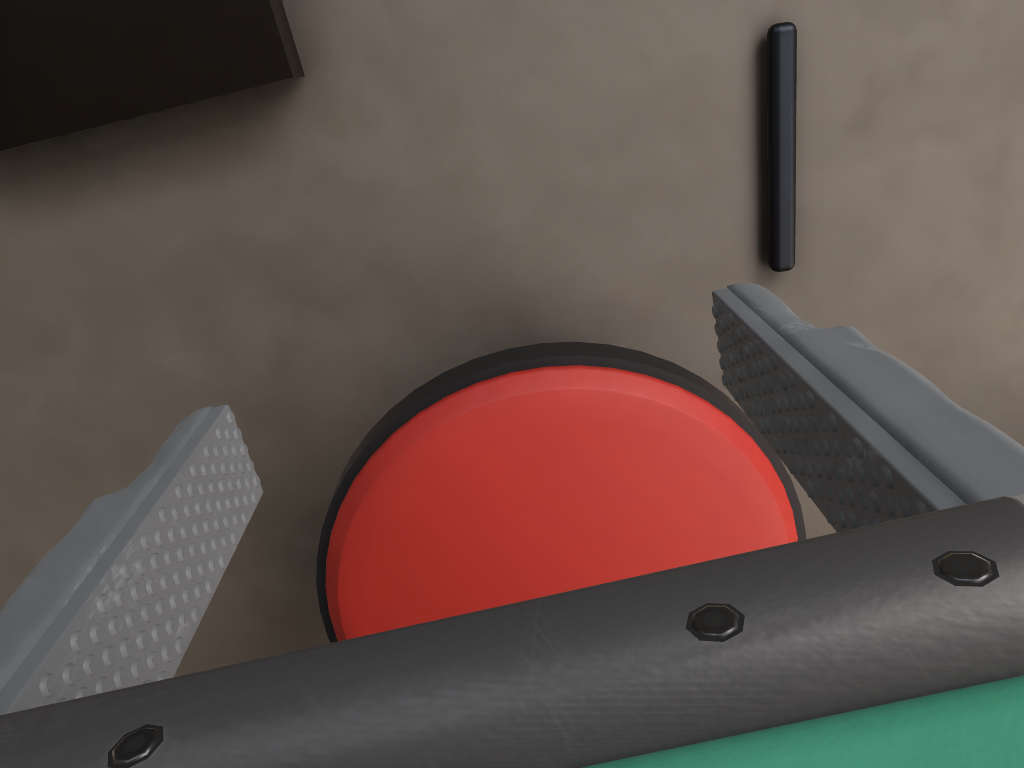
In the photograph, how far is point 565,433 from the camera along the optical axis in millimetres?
303

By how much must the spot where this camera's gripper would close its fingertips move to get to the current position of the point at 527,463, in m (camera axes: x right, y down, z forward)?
(0.013, 0.028, 0.121)

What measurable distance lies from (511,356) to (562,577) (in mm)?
93

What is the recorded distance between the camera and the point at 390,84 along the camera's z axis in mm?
354

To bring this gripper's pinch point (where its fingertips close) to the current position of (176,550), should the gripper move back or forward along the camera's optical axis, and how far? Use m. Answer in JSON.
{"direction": "back", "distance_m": 0.041}

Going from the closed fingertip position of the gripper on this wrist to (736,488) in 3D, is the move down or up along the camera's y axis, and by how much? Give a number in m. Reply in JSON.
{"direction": "down", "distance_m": 0.038}

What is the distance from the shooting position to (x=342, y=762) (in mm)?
62

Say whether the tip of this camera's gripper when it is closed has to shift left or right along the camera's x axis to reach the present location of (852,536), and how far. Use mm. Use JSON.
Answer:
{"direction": "right", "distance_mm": 38}

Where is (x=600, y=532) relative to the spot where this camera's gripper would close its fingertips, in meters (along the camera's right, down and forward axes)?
(0.043, 0.056, 0.134)

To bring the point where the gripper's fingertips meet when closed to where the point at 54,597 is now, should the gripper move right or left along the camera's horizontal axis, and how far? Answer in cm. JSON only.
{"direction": "left", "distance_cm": 5.9}

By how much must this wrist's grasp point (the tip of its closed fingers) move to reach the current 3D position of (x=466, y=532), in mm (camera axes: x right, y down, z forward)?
(-10, 56, 131)

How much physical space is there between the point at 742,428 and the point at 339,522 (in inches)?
6.47

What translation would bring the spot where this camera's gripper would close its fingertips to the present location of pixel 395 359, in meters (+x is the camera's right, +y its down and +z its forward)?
(-0.050, -0.015, 0.216)

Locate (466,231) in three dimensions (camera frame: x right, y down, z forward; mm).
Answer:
(-21, -72, 379)

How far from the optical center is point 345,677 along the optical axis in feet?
0.233

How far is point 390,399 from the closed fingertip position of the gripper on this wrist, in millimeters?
230

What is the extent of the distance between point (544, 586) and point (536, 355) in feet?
0.314

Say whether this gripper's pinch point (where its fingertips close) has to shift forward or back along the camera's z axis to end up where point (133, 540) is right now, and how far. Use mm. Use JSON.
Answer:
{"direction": "back", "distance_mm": 54}

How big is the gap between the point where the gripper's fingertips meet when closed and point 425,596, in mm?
167

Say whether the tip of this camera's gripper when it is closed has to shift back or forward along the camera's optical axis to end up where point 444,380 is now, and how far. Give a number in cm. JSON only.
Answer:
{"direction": "forward", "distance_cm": 12.7}
